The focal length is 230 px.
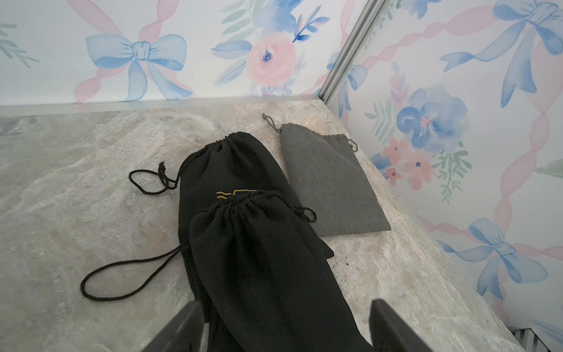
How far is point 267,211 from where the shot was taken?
0.742 ft

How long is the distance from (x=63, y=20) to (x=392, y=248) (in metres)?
0.62

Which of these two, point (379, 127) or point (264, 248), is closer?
point (264, 248)

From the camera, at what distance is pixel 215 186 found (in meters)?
0.29

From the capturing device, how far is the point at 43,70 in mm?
334

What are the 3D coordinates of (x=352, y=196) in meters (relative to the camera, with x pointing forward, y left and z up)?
(0.463, -0.146, -0.039)

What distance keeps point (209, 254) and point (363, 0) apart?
63.1 cm

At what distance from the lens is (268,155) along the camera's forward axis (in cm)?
33.0

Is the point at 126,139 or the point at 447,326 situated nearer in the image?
the point at 126,139

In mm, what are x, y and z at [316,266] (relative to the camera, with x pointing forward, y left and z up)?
(225, -35, -85)

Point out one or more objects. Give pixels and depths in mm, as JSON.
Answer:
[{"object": "black pouch", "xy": [265, 271], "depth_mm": 215}, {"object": "grey pouch", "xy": [327, 183], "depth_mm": 456}]

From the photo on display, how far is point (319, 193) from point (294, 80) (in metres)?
0.34

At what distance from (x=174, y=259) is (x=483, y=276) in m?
0.65

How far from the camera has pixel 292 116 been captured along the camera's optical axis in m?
0.58

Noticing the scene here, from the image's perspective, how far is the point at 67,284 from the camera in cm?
24.3

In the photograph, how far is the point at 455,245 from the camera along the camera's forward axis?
0.54 metres

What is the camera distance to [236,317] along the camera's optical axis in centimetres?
21.2

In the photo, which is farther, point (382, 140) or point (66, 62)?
point (382, 140)
